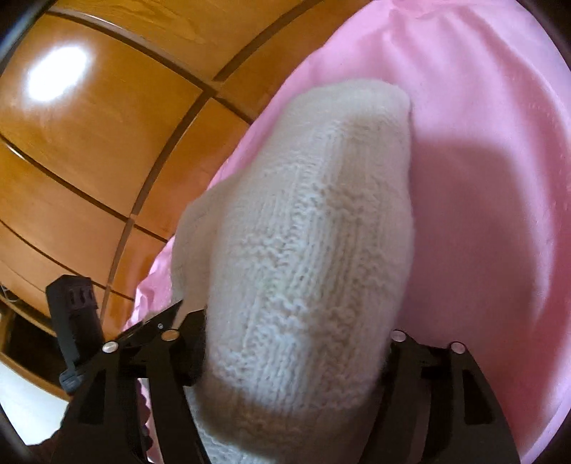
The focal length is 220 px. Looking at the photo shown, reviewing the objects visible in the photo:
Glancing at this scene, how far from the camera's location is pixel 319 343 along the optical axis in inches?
2.50

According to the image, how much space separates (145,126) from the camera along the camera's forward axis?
0.381 m

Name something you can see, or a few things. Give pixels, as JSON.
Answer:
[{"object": "knit", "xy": [307, 232]}, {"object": "pink sheet", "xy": [481, 178]}]

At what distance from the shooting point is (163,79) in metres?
0.322

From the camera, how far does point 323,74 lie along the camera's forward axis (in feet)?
0.936

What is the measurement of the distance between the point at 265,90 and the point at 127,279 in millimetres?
769

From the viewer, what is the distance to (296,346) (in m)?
0.064

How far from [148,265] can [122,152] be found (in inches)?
15.35

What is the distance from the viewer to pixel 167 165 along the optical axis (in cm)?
46.4

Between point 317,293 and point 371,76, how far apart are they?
28.4 centimetres

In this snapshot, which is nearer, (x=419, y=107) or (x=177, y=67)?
(x=419, y=107)

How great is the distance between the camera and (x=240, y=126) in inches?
17.74

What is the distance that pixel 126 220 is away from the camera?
513 millimetres

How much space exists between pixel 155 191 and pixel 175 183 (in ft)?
0.210

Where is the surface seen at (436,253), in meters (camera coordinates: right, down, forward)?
(0.081, 0.008, 0.100)

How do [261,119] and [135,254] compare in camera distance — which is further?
[135,254]

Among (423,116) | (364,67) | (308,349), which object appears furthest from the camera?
(364,67)

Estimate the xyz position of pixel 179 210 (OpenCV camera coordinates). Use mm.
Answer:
(-300, -82, 555)
